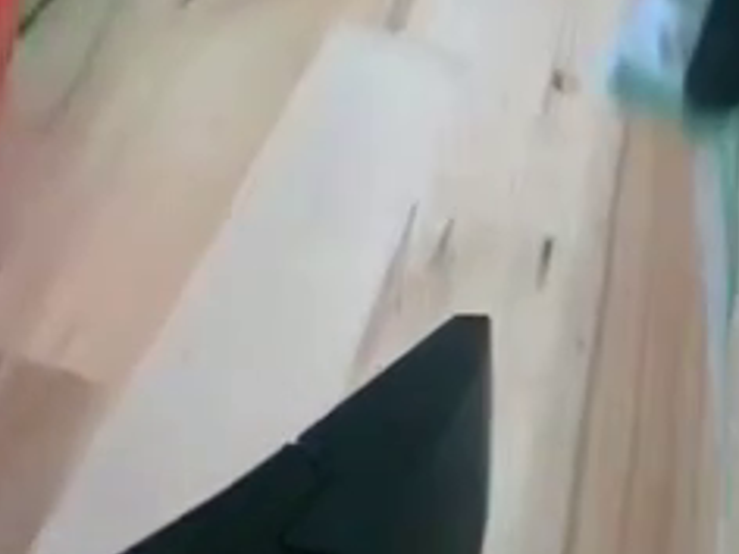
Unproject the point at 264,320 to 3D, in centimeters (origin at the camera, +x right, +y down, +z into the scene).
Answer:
(-2.3, 1.0, 24.2)

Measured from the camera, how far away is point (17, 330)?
0.770 feet

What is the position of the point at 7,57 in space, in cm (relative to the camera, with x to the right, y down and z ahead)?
(-9.4, -5.9, 28.2)

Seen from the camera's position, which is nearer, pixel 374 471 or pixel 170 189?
pixel 374 471

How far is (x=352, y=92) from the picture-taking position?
0.30 metres

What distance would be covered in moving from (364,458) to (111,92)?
23.4cm

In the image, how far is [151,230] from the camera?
0.26 meters

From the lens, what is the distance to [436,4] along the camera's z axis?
33.3 centimetres

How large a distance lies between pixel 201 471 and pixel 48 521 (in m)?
0.03

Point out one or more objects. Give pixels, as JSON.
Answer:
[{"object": "strip", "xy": [718, 198]}]

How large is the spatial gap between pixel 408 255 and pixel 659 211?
0.246 feet

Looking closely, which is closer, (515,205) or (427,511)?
(427,511)

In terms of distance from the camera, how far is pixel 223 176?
271mm

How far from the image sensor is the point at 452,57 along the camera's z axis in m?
0.32

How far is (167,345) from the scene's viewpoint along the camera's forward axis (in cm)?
23.5

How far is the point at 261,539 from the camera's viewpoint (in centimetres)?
6.4

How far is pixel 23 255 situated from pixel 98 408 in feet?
0.15

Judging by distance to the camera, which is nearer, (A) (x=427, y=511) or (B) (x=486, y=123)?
(A) (x=427, y=511)
